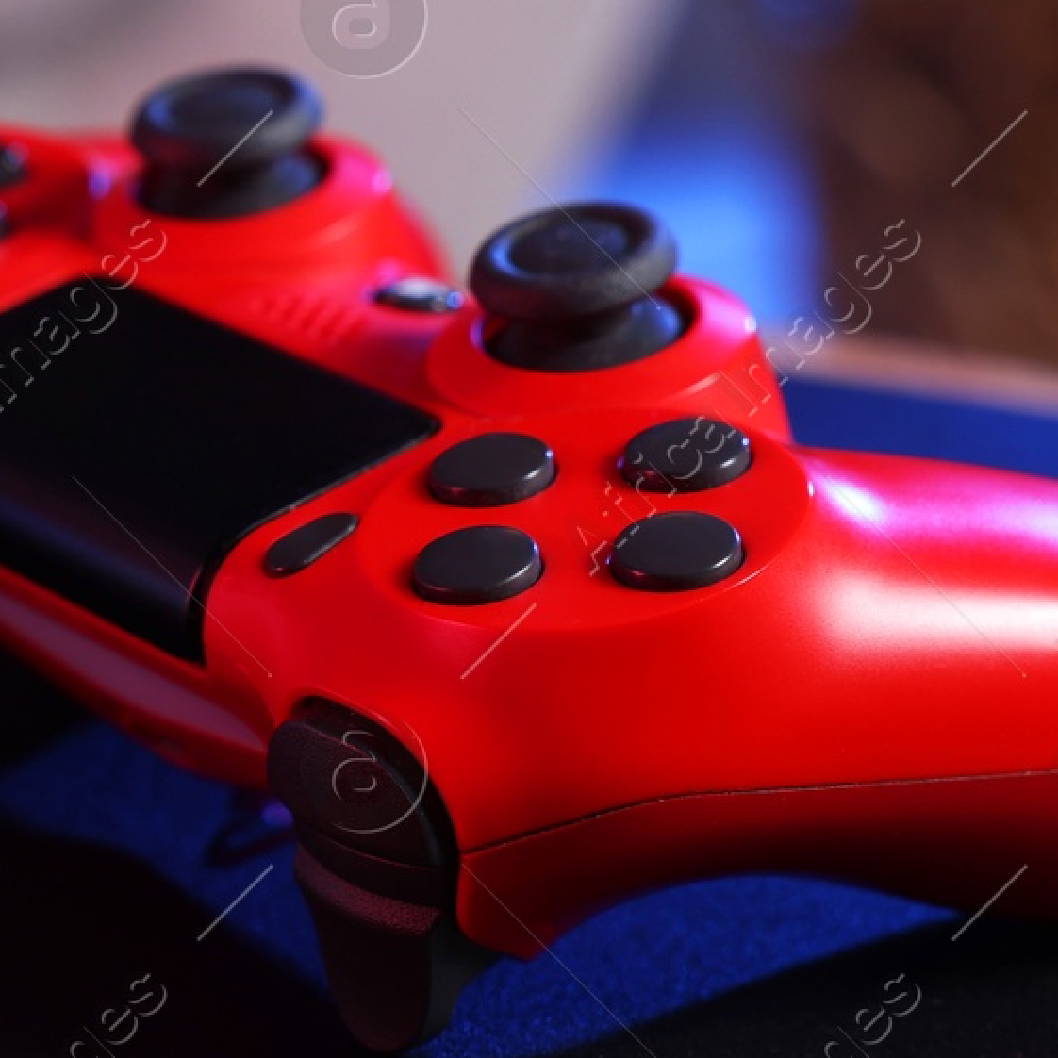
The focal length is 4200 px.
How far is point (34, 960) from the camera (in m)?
0.389
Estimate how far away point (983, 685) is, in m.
0.356
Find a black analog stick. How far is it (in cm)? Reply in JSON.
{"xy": [576, 287], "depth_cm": 38.1}
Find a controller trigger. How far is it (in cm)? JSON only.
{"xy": [374, 872], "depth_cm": 35.6}
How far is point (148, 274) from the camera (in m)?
0.421
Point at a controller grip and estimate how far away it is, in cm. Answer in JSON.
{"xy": [1023, 811], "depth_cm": 36.0}
